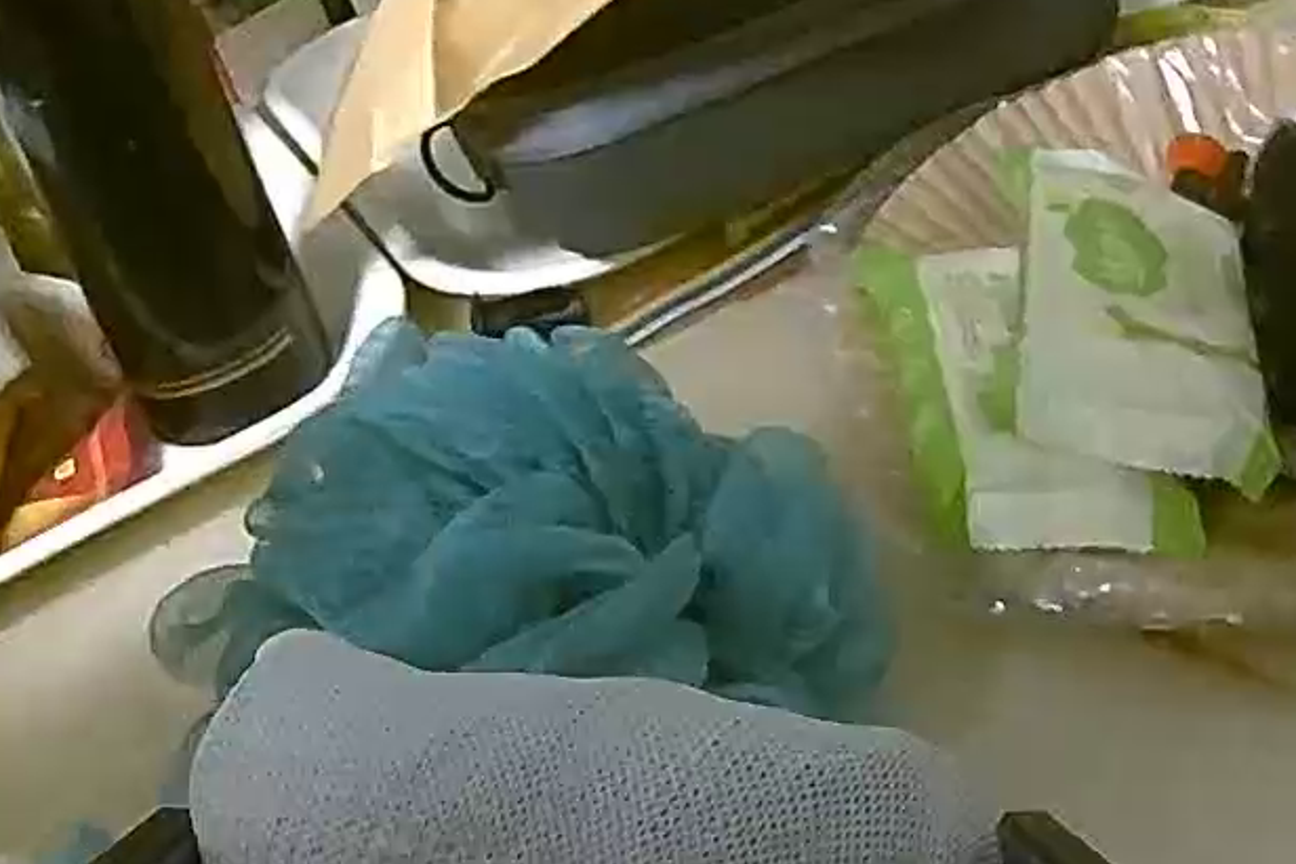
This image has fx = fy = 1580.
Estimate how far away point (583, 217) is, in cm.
44.8
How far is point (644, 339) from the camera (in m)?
0.46
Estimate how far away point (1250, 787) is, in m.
0.28
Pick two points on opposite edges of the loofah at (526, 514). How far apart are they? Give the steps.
Actual span ≈ 11.3 cm
Edge pixels: (252, 501), (868, 531)
Span in pixels = √((868 − 252)² + (531 − 501)²) = 617 px
